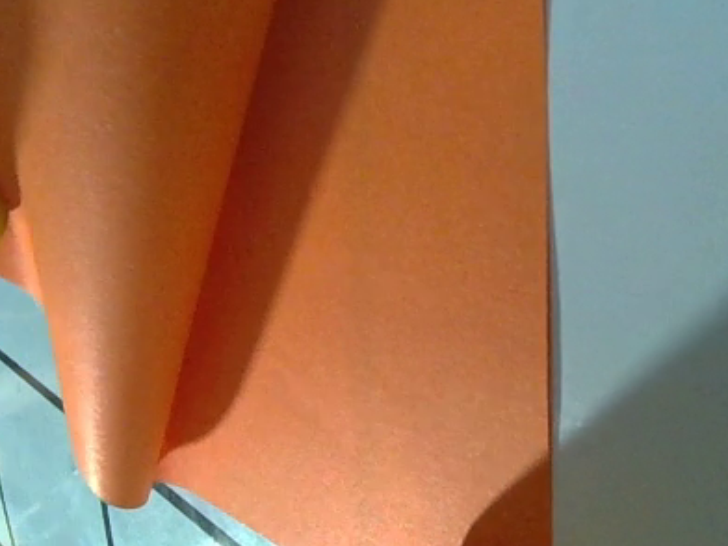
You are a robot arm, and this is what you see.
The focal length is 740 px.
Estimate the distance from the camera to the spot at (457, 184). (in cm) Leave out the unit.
7.6
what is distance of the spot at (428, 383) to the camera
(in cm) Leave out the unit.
8.5
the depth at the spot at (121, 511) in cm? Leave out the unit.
17.7
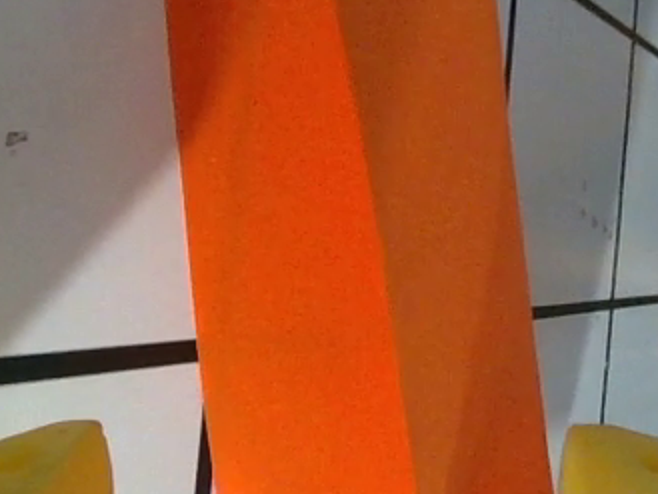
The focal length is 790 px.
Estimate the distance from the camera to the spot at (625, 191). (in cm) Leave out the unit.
29.6
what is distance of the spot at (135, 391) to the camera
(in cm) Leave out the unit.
12.6
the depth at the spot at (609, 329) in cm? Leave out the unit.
29.5
